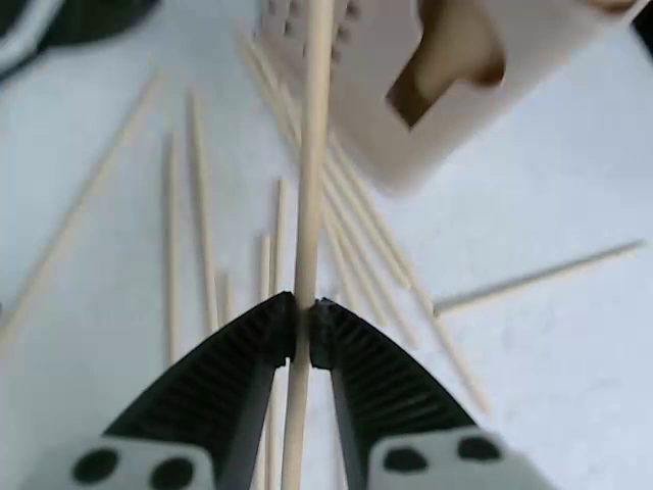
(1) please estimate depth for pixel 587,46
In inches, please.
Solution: approximately 6 in
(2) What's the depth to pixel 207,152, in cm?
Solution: approximately 26 cm
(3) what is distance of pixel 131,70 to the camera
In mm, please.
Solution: approximately 262 mm
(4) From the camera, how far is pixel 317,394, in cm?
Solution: approximately 25 cm
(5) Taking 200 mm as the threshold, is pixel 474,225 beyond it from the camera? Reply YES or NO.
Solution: YES
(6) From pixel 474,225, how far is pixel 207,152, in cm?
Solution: approximately 17 cm
